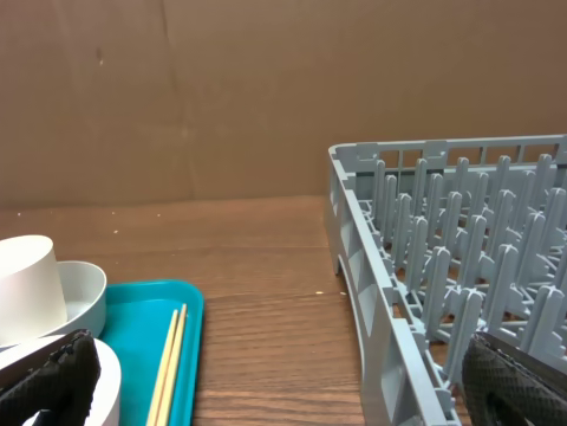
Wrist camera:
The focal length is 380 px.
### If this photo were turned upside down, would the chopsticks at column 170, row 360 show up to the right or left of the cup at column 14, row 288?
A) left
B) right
A

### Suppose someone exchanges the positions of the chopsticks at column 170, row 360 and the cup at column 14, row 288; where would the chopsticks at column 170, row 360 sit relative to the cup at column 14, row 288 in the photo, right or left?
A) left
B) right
A

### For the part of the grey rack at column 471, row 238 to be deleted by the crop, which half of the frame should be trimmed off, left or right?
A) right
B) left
A

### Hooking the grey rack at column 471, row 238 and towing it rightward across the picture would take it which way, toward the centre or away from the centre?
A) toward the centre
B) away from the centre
B

